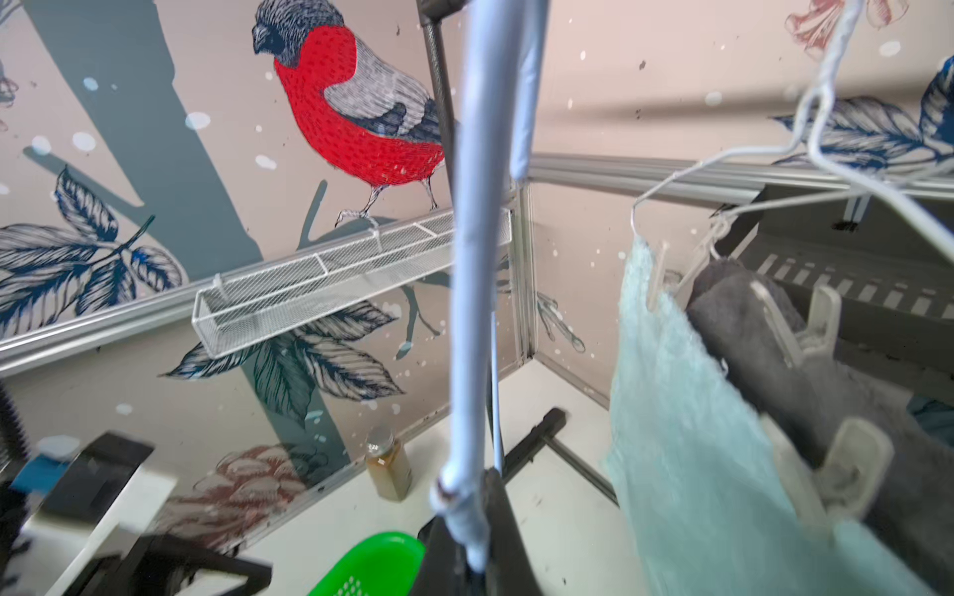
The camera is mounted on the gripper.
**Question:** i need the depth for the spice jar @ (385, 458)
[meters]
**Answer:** 0.512 m

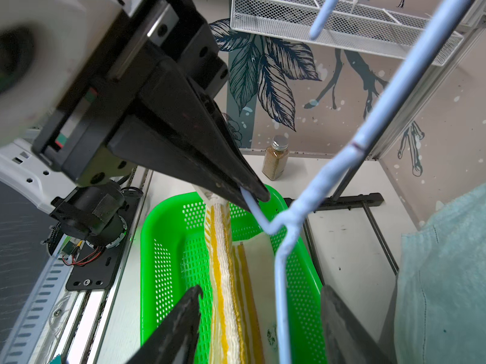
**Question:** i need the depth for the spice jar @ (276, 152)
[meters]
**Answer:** 0.516 m

